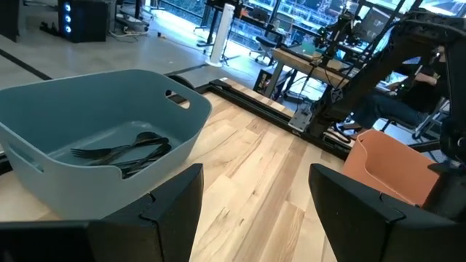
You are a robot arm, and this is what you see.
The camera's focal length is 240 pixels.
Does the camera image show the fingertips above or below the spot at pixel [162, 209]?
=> above
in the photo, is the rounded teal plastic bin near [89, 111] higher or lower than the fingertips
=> higher
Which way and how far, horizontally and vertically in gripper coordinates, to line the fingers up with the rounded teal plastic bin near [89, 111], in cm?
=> 25.7 cm left / 4.5 cm down
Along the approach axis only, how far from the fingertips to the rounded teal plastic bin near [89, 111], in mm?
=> 286 mm
